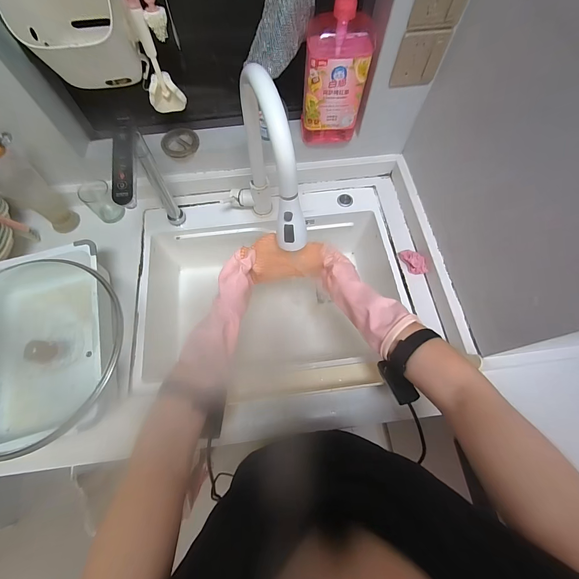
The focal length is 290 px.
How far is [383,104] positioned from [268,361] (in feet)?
2.315

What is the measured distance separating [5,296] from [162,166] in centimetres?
41.8

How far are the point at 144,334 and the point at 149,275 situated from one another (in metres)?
0.140

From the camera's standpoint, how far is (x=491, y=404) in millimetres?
306

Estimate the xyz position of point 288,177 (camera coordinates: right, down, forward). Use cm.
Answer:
(-0.1, -15.1, 38.5)

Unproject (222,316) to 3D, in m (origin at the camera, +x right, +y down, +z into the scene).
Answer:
(-0.105, 0.041, 0.455)

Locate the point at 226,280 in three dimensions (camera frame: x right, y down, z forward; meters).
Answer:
(-0.102, -0.015, 0.468)

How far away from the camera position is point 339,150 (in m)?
0.784

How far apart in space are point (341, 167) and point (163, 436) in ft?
2.355

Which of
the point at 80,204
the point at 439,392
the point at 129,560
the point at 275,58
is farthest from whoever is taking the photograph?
the point at 80,204

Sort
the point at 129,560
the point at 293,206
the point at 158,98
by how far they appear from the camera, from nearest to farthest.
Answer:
the point at 129,560 → the point at 293,206 → the point at 158,98

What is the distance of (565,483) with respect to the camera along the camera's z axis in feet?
0.748

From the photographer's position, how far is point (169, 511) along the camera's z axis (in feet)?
0.912

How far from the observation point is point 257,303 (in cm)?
81.4

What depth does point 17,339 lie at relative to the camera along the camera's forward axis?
1.970 feet

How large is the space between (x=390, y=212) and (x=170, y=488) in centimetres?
69.4

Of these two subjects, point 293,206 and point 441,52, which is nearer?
point 293,206

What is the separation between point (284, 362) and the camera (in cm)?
79.3

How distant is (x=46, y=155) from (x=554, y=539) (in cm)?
91.2

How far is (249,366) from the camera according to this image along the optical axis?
795 mm

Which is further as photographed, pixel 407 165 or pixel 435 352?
pixel 407 165

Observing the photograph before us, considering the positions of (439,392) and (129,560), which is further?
(439,392)

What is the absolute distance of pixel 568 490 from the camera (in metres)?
0.223
